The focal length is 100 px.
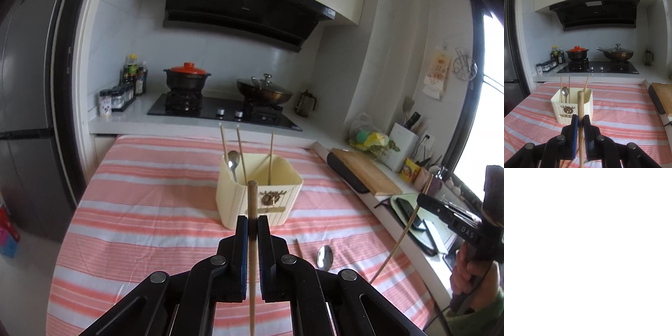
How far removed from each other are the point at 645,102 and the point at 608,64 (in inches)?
26.31

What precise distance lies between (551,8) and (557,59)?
0.667 meters

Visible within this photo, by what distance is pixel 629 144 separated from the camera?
63mm

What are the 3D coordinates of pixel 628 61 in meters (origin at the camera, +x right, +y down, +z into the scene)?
(0.395, -0.217, 0.923)

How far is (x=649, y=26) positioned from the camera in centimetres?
93.4

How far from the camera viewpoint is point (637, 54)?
1.159 metres

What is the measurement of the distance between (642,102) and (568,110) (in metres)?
0.421

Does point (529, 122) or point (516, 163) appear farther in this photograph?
point (529, 122)

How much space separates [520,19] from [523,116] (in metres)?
0.863

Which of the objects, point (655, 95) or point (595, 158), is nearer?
point (595, 158)

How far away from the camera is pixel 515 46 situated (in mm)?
742

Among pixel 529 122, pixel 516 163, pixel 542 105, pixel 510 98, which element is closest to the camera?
pixel 516 163

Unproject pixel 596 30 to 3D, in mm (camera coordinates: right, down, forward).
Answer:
(121, -679, 1159)

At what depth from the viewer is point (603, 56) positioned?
1.284m

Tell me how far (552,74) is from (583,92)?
89.6cm

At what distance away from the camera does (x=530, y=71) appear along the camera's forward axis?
2.950 feet

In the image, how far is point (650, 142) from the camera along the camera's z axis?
29.6 cm

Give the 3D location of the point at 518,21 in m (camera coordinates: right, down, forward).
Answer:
(-0.613, -0.593, 0.649)

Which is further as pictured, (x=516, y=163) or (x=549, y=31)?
(x=549, y=31)

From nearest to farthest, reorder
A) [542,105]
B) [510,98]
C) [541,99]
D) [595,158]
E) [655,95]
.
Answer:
[595,158], [655,95], [542,105], [541,99], [510,98]

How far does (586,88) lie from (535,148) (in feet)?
1.385

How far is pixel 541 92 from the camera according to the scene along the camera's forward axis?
73.5cm

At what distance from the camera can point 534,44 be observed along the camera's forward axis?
0.930 m
